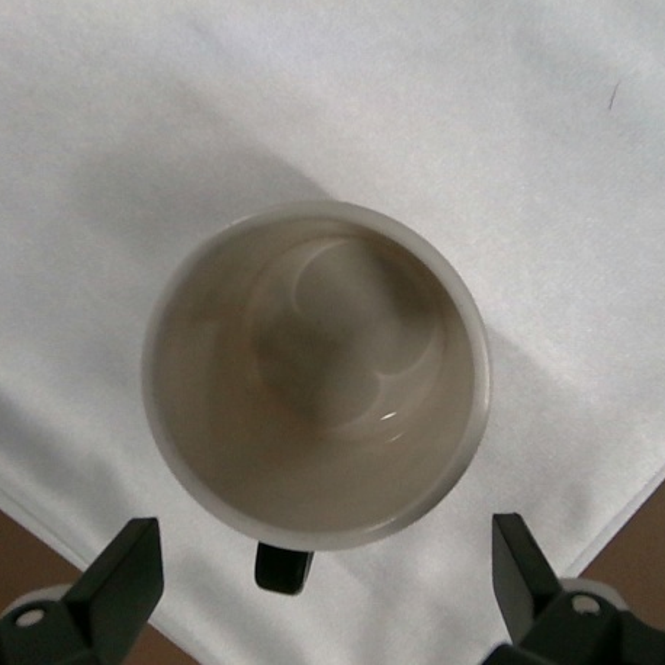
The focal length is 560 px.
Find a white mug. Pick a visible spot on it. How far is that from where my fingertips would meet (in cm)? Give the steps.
Where the fingertips would meet: pixel (327, 523), depth ≈ 16.4 cm
White mug: pixel (315, 370), depth ≈ 23.2 cm
Forward = object depth - fingertip depth = 23.2 - 16.4 = 6.8 cm
Right of the fingertips ≈ -0.9 cm
Down from the fingertips ≈ -3.8 cm
Total distance = √(forward² + right² + down²) = √(6.8² + (-0.9)² + (-3.8)²) = 7.8 cm
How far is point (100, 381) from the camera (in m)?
0.234
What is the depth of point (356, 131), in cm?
22.6
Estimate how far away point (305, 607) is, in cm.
23.7
